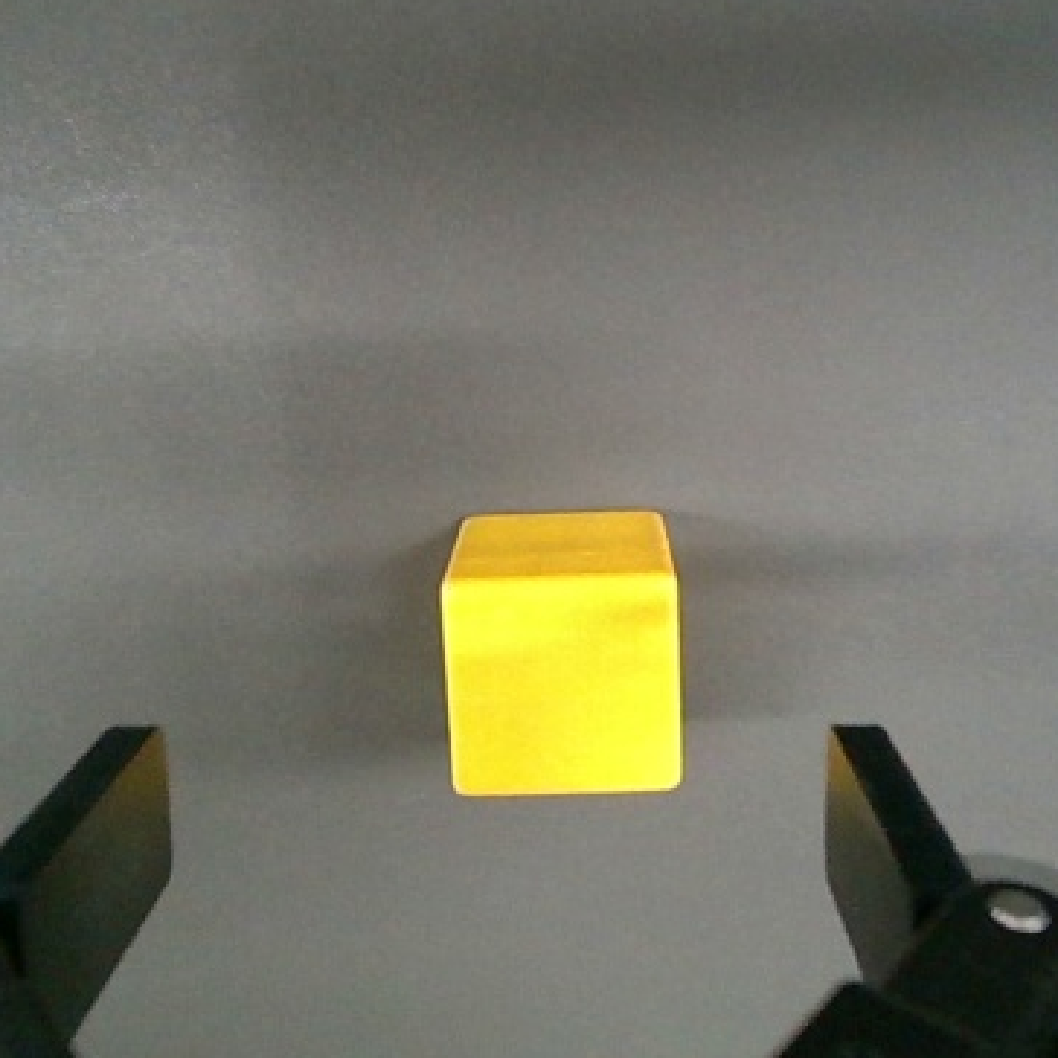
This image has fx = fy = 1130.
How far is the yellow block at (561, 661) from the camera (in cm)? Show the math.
Real span ≈ 6.3 cm
Endpoints: (556, 516), (566, 792)
Span in pixels = √((566 − 556)² + (792 − 516)²) = 276 px
Depth = focal length × real span / span in pixels = 1130 × 6.3 / 276 = 25.8 cm
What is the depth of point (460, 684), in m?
0.237
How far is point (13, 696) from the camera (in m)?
0.295
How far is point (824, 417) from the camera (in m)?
0.280
